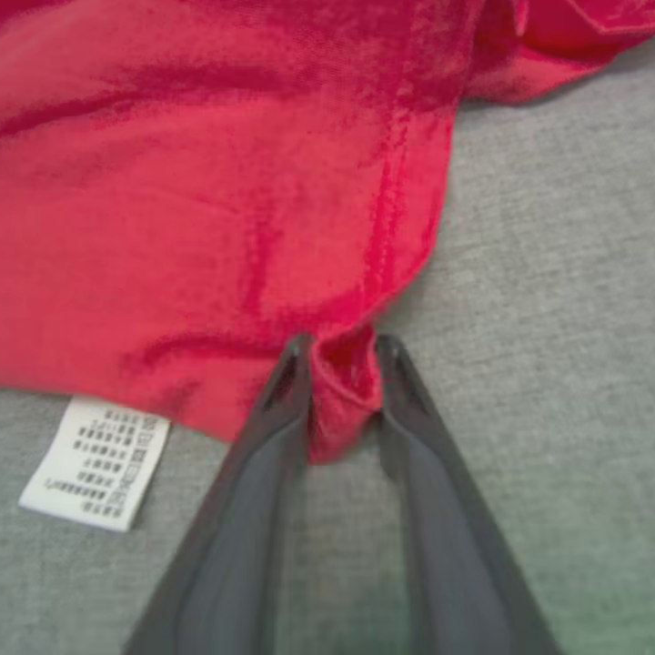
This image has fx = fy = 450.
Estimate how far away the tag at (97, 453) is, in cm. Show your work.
True span ≈ 2.4 cm
Edges: (75, 521), (114, 405)
Span in the image = √((114 − 75)² + (521 − 405)²) = 122 px
Depth = focal length × true span / span in the image = 450 × 2.4 / 122 = 8.9 cm
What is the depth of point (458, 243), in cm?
10.4
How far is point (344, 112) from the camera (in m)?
0.11
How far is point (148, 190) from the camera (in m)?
0.11
